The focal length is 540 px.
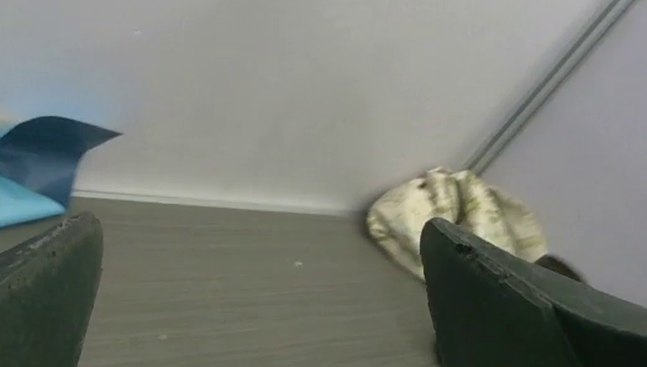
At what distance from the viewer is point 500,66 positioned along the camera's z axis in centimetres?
88.8

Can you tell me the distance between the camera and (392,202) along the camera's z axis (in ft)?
3.043

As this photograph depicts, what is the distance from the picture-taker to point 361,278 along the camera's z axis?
0.849 meters

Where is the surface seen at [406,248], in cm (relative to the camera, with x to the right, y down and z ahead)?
(13.5, 10.8, 91.1)

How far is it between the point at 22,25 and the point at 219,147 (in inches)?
12.03

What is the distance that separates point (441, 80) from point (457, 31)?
0.287ft

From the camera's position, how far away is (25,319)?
0.096 metres

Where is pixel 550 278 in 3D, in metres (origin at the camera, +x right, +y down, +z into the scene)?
(0.039, 0.017, 0.099)

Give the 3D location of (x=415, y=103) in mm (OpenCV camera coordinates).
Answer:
(144, -129, 864)

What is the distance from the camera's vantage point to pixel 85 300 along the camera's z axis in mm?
130

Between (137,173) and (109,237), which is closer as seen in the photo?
(109,237)

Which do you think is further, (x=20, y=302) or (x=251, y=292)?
(x=251, y=292)

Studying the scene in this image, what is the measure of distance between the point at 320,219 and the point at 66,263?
80.0 cm

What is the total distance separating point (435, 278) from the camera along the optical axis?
138 mm

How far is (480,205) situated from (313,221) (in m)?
0.288

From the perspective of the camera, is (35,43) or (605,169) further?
(605,169)

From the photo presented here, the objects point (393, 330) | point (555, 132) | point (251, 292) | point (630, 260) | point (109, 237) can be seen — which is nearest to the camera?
point (109, 237)

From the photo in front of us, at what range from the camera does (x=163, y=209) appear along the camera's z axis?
0.731m

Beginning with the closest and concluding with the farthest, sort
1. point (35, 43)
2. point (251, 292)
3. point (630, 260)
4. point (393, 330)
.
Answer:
point (35, 43) → point (251, 292) → point (393, 330) → point (630, 260)

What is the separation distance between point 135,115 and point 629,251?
752 millimetres

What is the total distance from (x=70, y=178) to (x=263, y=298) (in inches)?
11.42

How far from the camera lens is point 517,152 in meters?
1.006

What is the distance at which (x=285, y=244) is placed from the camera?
0.816 metres
